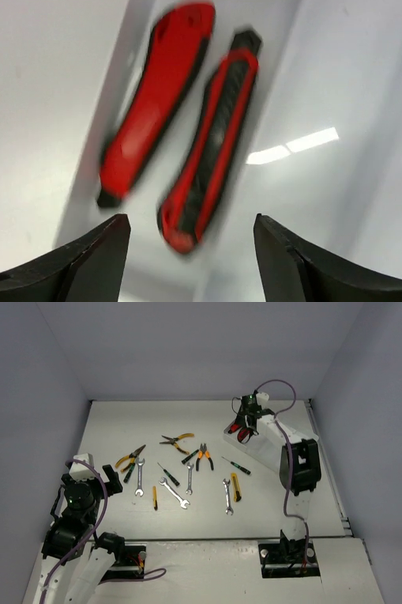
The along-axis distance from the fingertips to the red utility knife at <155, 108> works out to 3 inches.
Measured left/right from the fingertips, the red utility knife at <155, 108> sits 1 inch left.
